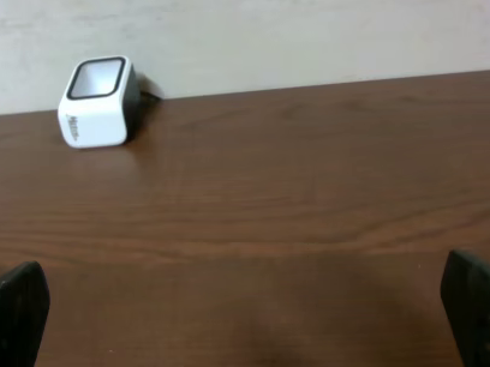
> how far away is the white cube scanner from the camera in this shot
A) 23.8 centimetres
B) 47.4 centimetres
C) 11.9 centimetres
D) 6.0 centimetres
B)
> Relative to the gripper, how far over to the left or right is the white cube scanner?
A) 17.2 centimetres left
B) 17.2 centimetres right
A)
